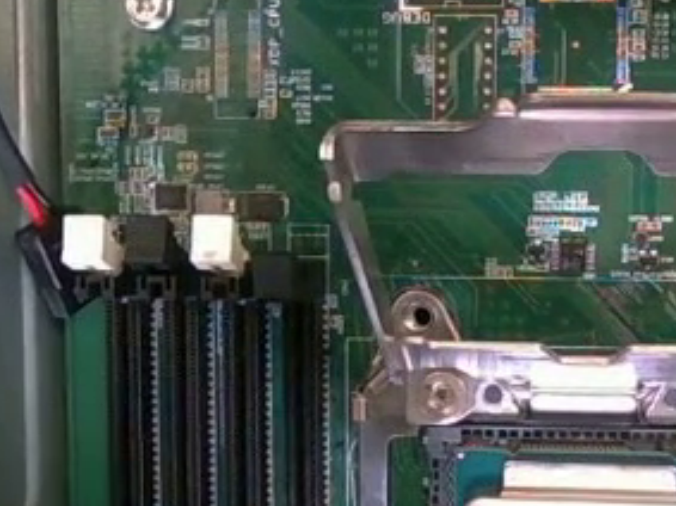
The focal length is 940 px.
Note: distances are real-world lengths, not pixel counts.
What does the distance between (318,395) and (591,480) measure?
4.8 centimetres

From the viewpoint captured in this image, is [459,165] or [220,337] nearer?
[459,165]

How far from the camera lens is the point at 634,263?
15.3cm

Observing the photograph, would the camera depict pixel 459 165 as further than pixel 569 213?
No

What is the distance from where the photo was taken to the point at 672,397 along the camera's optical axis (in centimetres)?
14.6

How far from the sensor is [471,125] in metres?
0.099

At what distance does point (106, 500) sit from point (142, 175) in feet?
0.189

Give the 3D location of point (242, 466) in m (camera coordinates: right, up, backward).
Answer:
(-0.016, -0.037, -0.166)

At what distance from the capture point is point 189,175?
0.170 meters

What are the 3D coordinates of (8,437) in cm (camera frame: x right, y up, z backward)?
(-5.3, -3.1, -16.4)

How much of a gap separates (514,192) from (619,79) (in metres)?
0.025

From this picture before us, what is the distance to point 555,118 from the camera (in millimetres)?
95

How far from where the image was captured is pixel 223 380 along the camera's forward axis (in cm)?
16.6

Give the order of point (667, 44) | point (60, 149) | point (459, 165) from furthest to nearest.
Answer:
1. point (60, 149)
2. point (667, 44)
3. point (459, 165)

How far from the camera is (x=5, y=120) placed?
0.541 ft

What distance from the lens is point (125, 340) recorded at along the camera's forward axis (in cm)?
16.9

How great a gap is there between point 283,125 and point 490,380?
5.6 cm
